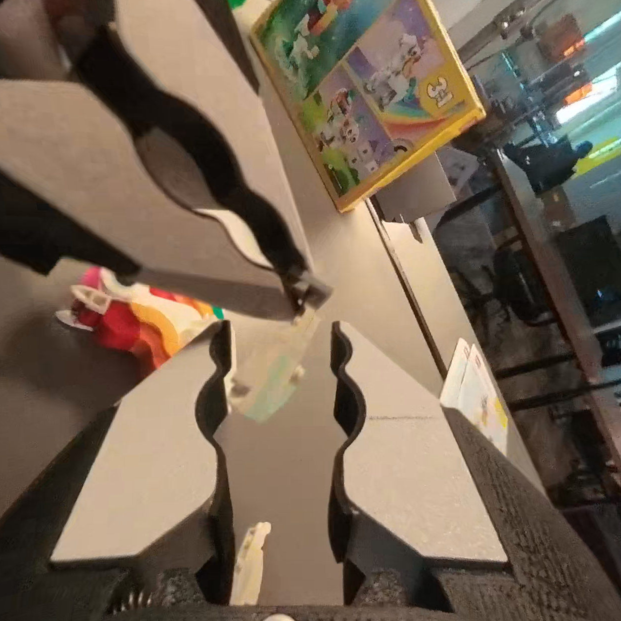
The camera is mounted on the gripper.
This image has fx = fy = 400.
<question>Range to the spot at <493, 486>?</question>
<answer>7.3 cm</answer>
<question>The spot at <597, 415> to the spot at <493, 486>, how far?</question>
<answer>227.4 cm</answer>
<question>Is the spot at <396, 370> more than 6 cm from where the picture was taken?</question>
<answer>Yep</answer>
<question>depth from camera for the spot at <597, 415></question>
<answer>189.7 cm</answer>
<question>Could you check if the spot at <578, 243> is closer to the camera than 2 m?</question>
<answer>Nope</answer>
